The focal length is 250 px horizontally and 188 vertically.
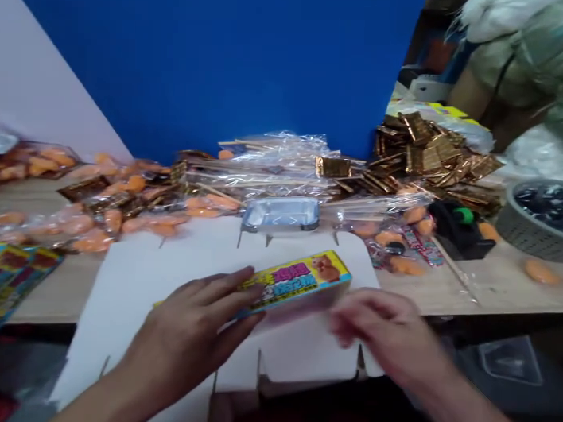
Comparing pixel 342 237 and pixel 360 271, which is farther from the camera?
pixel 342 237

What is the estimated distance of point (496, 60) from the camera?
2.894ft

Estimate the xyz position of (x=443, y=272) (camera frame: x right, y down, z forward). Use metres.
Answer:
(0.295, 0.149, 0.437)

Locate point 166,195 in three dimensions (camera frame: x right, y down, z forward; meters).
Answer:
(-0.244, -0.046, 0.561)

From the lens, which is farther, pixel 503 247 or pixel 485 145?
pixel 485 145

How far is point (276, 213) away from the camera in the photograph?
19.24 inches

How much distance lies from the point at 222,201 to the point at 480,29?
1.378m

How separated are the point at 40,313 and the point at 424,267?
0.638 meters

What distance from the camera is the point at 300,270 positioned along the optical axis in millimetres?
277

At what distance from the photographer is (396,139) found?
1.881 ft

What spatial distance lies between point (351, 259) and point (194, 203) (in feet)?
1.118

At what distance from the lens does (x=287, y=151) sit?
557 mm

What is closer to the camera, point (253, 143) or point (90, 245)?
point (90, 245)

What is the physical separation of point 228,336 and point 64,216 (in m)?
0.494

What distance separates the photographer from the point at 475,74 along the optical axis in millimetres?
1064

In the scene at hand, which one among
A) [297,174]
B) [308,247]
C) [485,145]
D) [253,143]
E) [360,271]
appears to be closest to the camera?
[360,271]

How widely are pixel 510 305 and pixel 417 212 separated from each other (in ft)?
0.813

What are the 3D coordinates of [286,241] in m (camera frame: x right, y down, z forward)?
(0.010, 0.075, 0.466)

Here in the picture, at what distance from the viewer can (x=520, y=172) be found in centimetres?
57.0

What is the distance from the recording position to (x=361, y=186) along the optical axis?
541mm

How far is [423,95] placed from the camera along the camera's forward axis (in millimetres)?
1438

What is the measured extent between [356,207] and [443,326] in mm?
923

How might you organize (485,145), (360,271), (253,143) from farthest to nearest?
(485,145) → (253,143) → (360,271)
